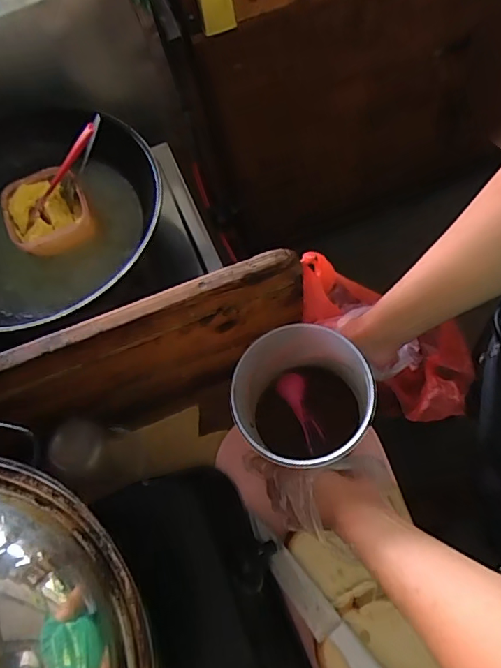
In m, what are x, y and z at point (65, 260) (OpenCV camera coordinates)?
(-0.262, -0.106, 0.714)

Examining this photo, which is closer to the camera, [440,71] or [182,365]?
[182,365]

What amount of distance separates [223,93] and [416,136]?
1.869 feet

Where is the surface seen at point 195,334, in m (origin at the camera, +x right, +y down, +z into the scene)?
(-0.055, -0.001, 0.504)

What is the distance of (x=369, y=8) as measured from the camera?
89.2 centimetres

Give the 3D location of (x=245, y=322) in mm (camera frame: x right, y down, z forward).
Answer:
(-5, -13, 529)

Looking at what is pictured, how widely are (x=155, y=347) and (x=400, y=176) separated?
42.12 inches

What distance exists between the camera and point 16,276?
2.296ft

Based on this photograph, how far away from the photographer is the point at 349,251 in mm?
1441

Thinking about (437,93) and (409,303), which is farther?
(437,93)

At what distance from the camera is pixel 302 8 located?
2.779ft

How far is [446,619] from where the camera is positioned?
0.335 metres

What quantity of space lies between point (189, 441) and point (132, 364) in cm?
17.3

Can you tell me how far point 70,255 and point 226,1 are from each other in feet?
1.568

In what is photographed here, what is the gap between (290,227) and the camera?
132.1 centimetres

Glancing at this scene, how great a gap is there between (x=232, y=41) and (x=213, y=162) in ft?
0.842

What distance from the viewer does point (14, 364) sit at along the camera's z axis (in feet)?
1.407

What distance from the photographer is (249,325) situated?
541 mm

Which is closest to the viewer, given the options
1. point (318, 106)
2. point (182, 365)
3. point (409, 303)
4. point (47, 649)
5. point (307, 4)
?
point (47, 649)

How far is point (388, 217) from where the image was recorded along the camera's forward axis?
1.410 metres

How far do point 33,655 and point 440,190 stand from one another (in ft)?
4.611

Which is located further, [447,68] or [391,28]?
[447,68]

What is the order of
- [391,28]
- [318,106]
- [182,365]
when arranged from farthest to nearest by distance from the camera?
[318,106] → [391,28] → [182,365]
